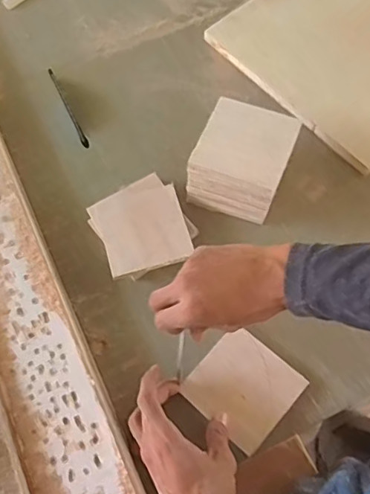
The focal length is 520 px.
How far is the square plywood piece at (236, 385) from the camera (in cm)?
55.5
